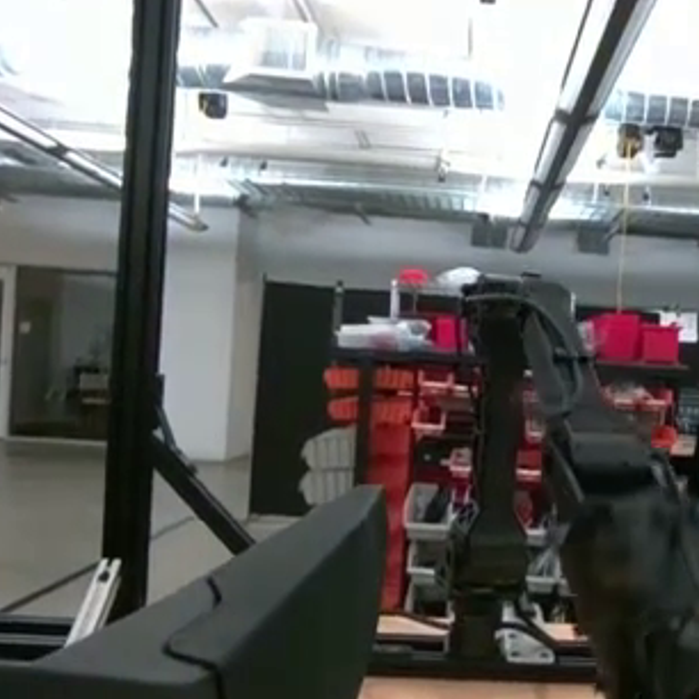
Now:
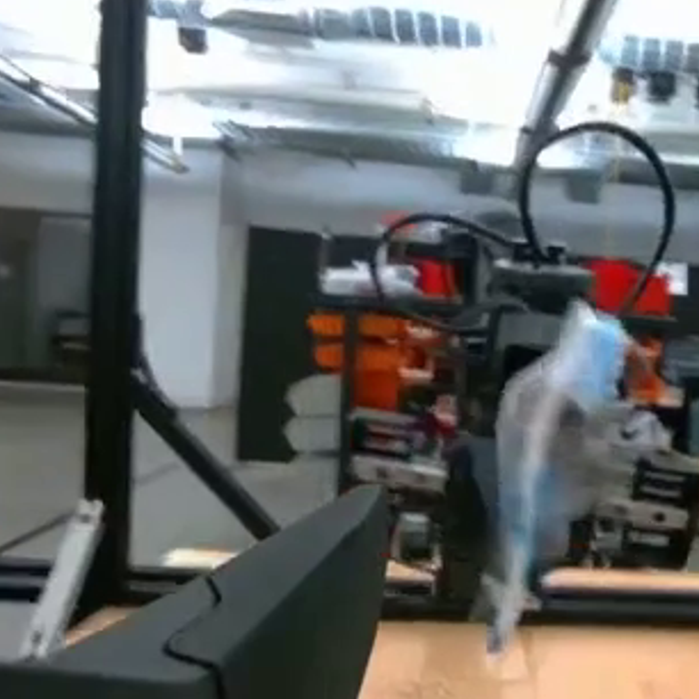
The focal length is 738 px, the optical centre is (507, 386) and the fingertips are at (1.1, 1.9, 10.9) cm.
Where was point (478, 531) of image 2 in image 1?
[490, 582]
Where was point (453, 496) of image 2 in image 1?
[463, 545]
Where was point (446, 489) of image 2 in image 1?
[456, 539]
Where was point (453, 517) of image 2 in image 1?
[465, 568]
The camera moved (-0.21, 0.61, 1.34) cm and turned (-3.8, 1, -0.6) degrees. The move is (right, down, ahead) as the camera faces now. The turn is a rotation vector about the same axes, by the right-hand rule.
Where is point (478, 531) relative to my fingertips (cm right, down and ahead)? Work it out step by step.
Match in image 1: (490, 582)
Lens distortion: small
Corrected for the turn = (490, 582) rotated by (3.8, -1, 0.6) degrees = (476, 530)
Disparity in x = 476 − 478 = -2 px, too small to triangulate
Depth ≈ 36.2 cm
Right of the camera = (x − centre x) × depth ÷ focal length = (478 − 507) × 36.2 ÷ 738 = -1.4 cm
Down from the camera = (y − centre y) × depth ÷ focal length = (531 − 386) × 36.2 ÷ 738 = 7.1 cm
From the fingertips = (right, down, depth) − fingertips = (-1.4, 7.1, 36.2) − (1.1, 1.9, 10.9) = (-2.5, 5.2, 25.3) cm
Between the fingers? no
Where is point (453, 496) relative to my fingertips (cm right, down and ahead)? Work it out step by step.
Match in image 1: (463, 545)
Lens distortion: small
Corrected for the turn = (463, 545) rotated by (3.8, -1, 0.6) degrees = (449, 494)
Disparity in x = 449 − 453 = -4 px, too small to triangulate
Depth ≈ 36.2 cm
Right of the camera = (x − centre x) × depth ÷ focal length = (453 − 507) × 36.2 ÷ 738 = -2.6 cm
Down from the camera = (y − centre y) × depth ÷ focal length = (496 − 386) × 36.2 ÷ 738 = 5.4 cm
From the fingertips = (right, down, depth) − fingertips = (-2.6, 5.4, 36.2) − (1.1, 1.9, 10.9) = (-3.7, 3.5, 25.3) cm
Between the fingers? no
